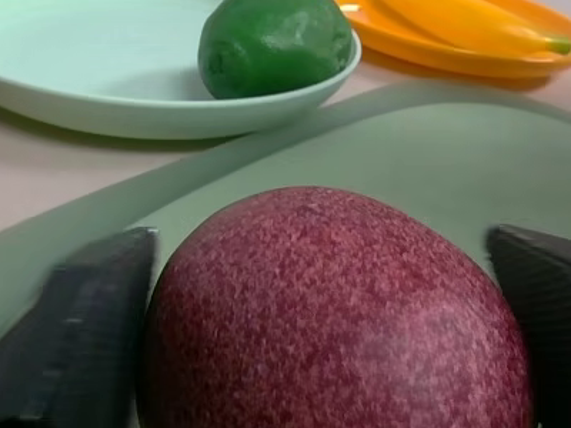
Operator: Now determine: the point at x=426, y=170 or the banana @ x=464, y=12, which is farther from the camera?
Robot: banana @ x=464, y=12
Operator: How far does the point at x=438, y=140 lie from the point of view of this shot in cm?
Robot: 24
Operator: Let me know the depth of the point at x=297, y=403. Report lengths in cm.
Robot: 7
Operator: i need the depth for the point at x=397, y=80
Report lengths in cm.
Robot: 29
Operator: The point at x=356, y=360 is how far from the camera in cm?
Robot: 7
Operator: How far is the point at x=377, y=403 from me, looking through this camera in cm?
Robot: 7
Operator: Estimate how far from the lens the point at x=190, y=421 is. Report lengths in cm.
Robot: 7
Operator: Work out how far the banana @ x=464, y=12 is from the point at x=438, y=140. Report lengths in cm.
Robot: 14
